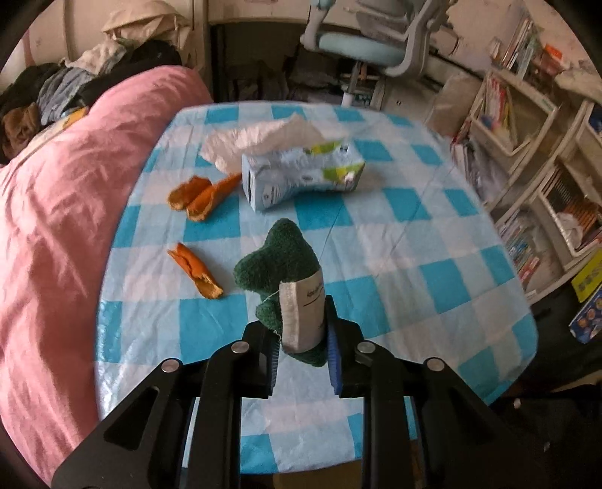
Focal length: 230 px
The direct distance between the spot at pixel column 423, row 79 and the green cloth at column 280, row 256 works out to one hundred twelve centimetres.
From the viewpoint of this photo, the tabletop at column 433, row 241 is twenty-four centimetres away.
The spot at pixel column 366, row 288 and the tabletop at column 433, row 241 sit about eleven centimetres from each other.
The camera is separated from the green cloth at column 280, row 256 by nine centimetres.
The 3D distance between the spot at pixel column 354, row 193 and the spot at pixel column 438, row 98 comes to seventy-six centimetres.
Relative to the camera, the spot at pixel column 354, row 193 sits at a depth of twenty-six centimetres.
From where the picture was taken, the spot at pixel column 438, row 98 is about sixty-two centimetres away.
The spot at pixel column 226, row 312 has a depth from the camera of seventeen centimetres.
